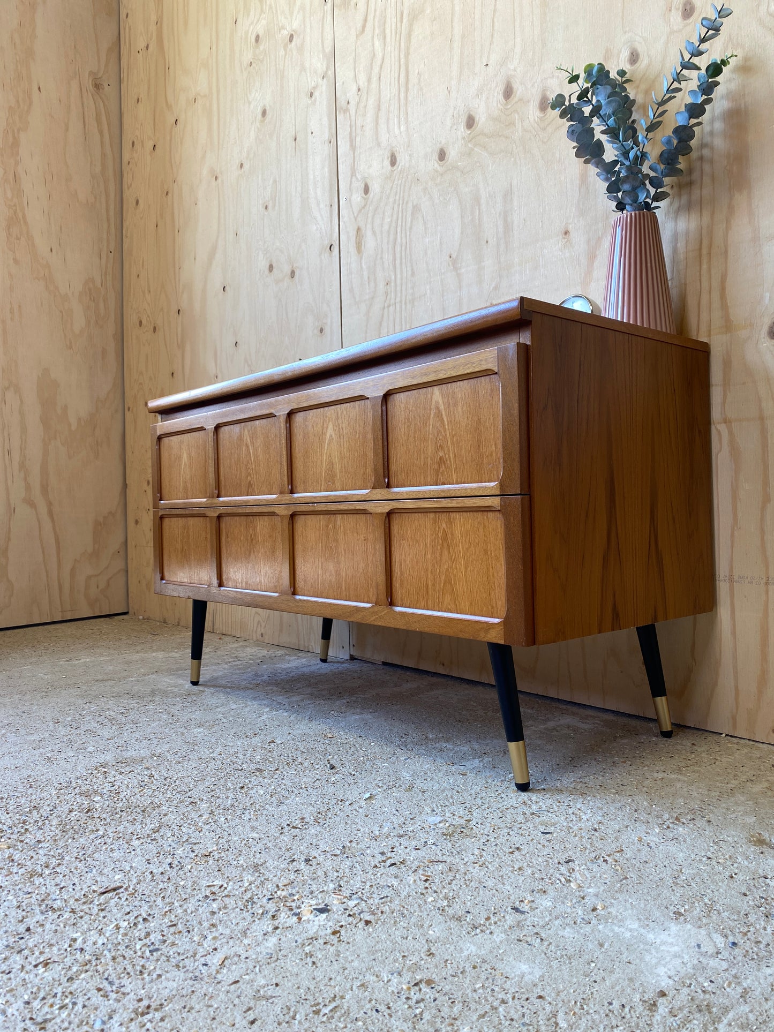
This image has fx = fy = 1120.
Q1. Distance of the upper drawer at (357, 436) from the lens? Roughly is fine. Answer in a sentence.
A1. Along the camera's viewing axis, the upper drawer at (357, 436) is 2.0 m out.

Q2. Depth of the ribbed vase at (638, 273) from the viewer? Roughly is fine. Answer in a sentence.
A2. Seen from the camera, the ribbed vase at (638, 273) lies at a depth of 2.0 m.

Q3. Depth to the lower drawer at (362, 560), please. Roughly is fine. Answer in a sentence.
A3. The estimated depth of the lower drawer at (362, 560) from the camera is 2.0 m.

Q4. What distance is the spot at (486, 516) from the camera at? Roughly is fine. Answer in a sentence.
A4. In camera coordinates, the spot at (486, 516) has a depth of 1.8 m.

Q5. Which of the spot at (466, 197) or the teak sideboard at (450, 487) is the shorter distance from the camera? Answer in a sentence.
A5. Of the spot at (466, 197) and the teak sideboard at (450, 487), the one in front from the camera's view is the teak sideboard at (450, 487).

Q6. Work out how far the spot at (565, 566) is from the camera's viewpoint. Roughly is fine. Answer in a sentence.
A6. The spot at (565, 566) sits 1.8 m from the camera.

Q7. Guess how far the spot at (325, 868) is from the lens. Roughly is fine. Answer in a sentence.
A7. The z-distance from the camera to the spot at (325, 868) is 1.6 m.

